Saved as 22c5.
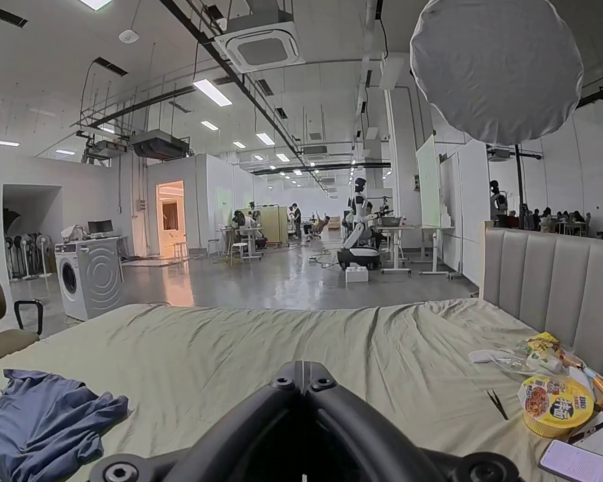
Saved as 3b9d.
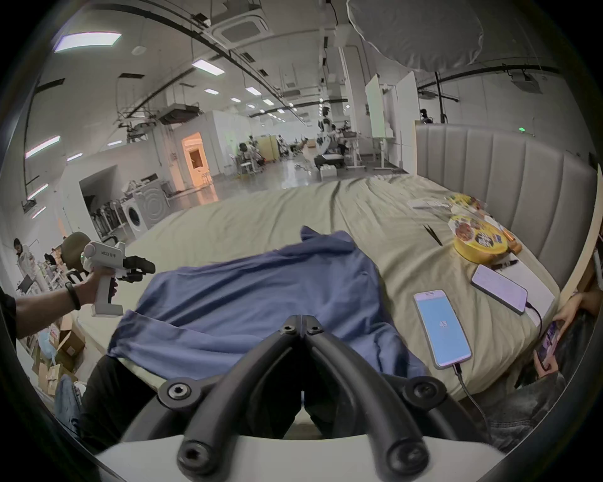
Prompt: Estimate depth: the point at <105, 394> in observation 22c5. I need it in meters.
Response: That's 0.48 meters.

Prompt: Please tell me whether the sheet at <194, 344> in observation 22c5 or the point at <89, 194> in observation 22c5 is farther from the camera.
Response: It would be the point at <89, 194> in observation 22c5.

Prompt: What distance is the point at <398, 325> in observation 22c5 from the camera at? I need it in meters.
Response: Roughly 0.95 meters from the viewpoint.

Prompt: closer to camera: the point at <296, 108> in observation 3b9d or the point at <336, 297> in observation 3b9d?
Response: The point at <336, 297> in observation 3b9d, by the look of it.

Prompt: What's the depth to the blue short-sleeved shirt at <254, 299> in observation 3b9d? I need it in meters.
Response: Its depth is about 0.35 meters.

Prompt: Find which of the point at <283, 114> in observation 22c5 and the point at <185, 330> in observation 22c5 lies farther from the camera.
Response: Probably the point at <283, 114> in observation 22c5.

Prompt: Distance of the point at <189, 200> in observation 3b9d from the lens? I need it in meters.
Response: Looks like 4.52 meters.

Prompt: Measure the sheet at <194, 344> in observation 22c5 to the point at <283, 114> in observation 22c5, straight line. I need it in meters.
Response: My estimate is 9.20 meters.

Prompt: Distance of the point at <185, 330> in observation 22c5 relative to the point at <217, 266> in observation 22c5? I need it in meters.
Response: Somewhere around 4.83 meters.

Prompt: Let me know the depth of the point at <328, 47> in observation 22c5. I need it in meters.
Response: Its depth is about 5.43 meters.

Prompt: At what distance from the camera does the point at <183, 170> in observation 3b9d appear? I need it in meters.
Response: 6.37 meters.

